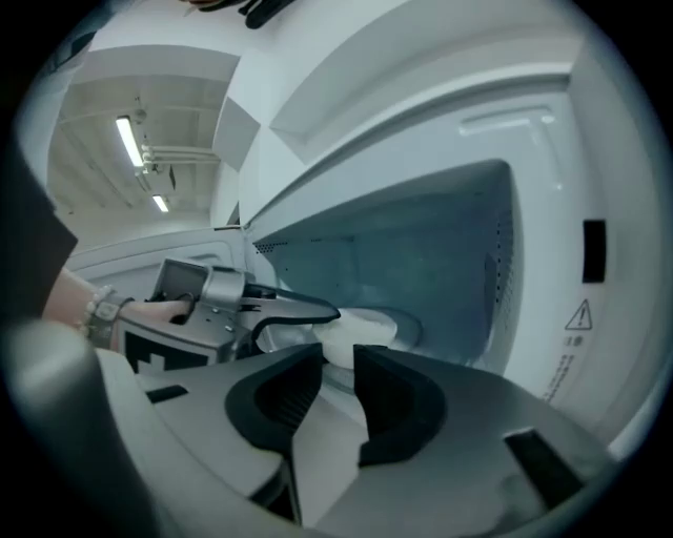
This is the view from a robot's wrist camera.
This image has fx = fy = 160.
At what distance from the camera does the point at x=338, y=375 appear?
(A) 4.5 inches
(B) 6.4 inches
B

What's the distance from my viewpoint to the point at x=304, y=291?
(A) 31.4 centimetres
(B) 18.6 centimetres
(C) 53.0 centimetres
A

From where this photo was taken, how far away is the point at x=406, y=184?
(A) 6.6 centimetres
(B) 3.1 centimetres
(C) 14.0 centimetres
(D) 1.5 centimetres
A

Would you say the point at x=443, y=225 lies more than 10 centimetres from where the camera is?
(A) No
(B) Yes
B

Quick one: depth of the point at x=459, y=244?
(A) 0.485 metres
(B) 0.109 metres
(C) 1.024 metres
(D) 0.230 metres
D

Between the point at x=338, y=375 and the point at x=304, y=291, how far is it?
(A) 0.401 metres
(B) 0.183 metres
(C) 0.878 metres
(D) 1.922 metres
B

